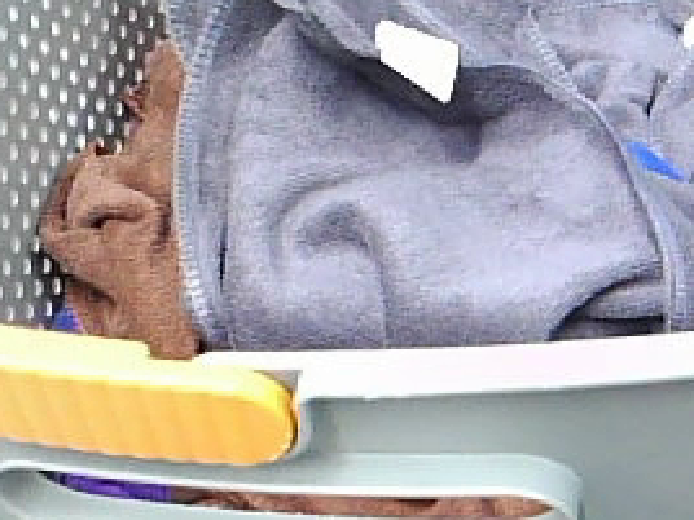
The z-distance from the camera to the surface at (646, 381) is 0.213m.
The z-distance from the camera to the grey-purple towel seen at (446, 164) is 0.439m.
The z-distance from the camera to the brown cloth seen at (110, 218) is 0.425m.
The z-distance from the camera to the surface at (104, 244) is 0.421m.
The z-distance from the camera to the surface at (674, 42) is 0.500m.
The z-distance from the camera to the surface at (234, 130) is 0.429m.
